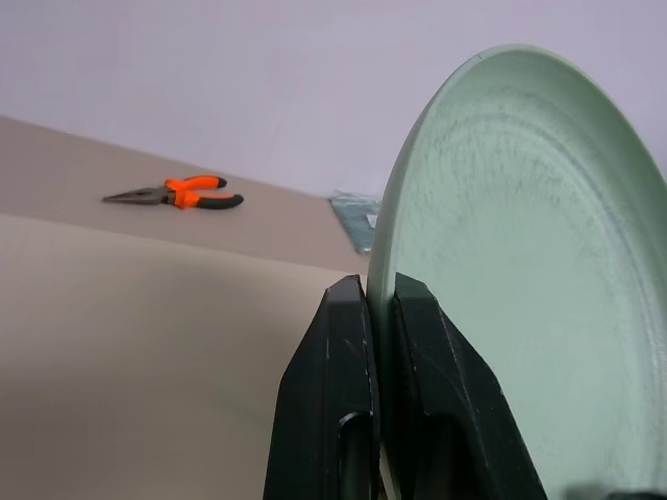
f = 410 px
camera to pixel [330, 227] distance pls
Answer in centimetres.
~58.5 cm
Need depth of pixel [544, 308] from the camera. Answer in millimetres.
~155 mm
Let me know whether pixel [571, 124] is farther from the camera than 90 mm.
yes
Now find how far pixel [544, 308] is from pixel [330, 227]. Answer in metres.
~0.442 m
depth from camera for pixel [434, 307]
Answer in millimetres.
~76 mm
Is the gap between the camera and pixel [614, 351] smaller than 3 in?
no
